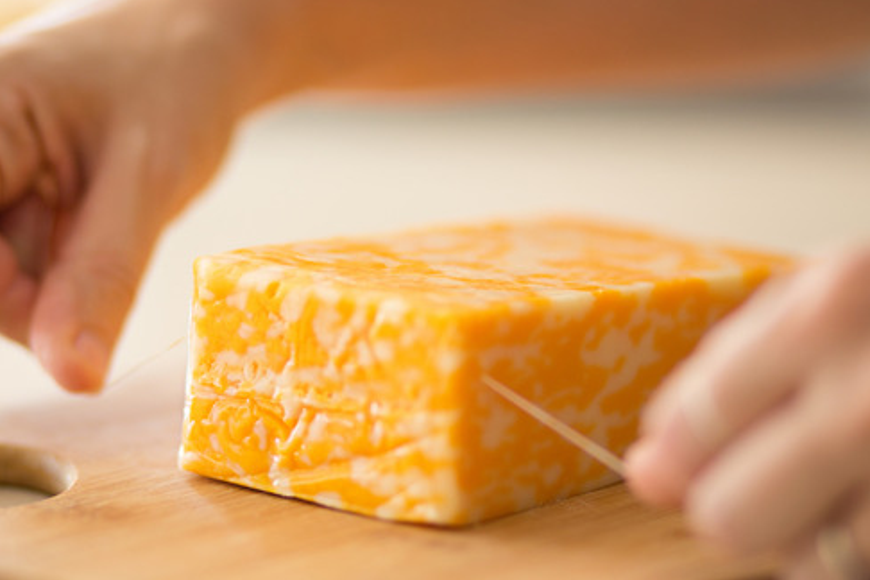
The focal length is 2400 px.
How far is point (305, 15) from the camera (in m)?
0.638
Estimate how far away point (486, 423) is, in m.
0.520
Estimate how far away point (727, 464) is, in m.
0.438
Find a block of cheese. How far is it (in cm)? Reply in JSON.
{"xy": [423, 353], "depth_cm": 51.5}
